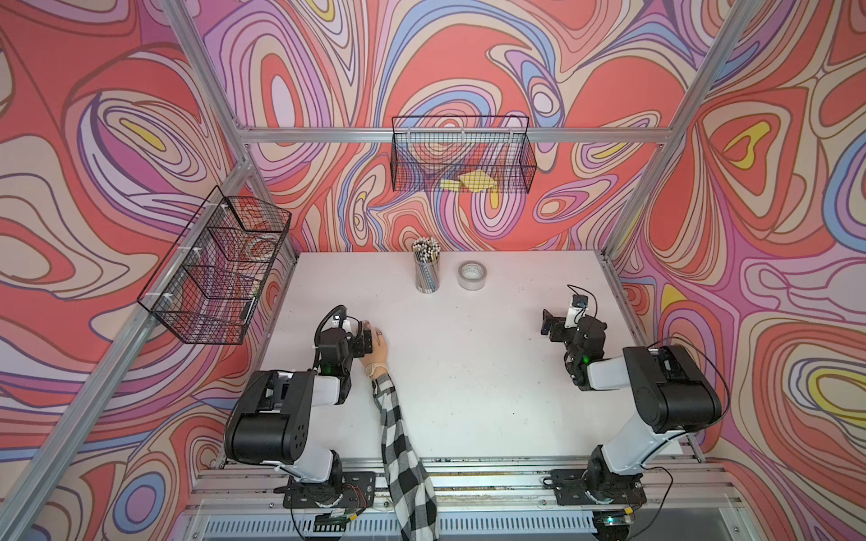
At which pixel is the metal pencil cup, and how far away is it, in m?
(427, 252), 0.985 m
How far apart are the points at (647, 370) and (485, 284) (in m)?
0.66
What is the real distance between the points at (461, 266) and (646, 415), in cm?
72.3
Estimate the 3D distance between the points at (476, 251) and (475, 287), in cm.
20.2
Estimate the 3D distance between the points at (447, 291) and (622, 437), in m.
0.65
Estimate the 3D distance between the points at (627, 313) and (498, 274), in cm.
44.1
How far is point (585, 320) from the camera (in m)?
0.78
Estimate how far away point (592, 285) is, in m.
1.14
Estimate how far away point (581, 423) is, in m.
0.86
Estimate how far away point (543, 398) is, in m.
0.89
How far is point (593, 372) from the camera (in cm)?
70.6
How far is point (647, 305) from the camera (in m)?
1.05
